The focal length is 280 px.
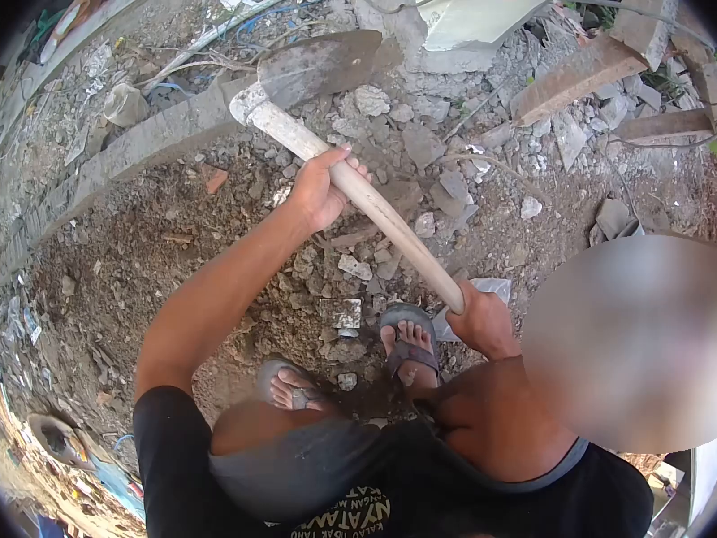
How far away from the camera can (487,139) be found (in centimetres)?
48.6

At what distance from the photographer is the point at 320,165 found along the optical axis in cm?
32.3

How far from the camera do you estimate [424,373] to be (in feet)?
1.759

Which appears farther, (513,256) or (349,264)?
(513,256)

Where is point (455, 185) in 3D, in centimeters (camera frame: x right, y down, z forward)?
(16.9, -14.7, 44.8)

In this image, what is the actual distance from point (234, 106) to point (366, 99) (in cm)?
25.0

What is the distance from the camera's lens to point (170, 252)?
1.760 feet

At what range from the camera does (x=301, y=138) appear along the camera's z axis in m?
0.348

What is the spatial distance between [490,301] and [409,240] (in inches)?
6.07

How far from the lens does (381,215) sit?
369 millimetres

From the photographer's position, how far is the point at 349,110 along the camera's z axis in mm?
488

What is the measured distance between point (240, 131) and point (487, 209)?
1.924ft

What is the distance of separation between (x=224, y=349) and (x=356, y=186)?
456 mm

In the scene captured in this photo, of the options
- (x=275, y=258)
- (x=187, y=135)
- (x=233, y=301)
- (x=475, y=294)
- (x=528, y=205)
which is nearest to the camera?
(x=233, y=301)

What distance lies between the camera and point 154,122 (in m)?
0.443

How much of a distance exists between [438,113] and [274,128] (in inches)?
14.61

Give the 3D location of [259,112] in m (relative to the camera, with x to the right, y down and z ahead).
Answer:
(-0.146, -0.230, 0.339)

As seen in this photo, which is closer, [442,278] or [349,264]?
[442,278]

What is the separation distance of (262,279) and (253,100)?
27.0 cm

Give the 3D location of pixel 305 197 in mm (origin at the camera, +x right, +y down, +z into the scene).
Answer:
(-66, -87, 327)

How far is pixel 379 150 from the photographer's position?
0.526 m

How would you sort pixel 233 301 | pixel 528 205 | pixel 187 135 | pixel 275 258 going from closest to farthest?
1. pixel 233 301
2. pixel 275 258
3. pixel 187 135
4. pixel 528 205
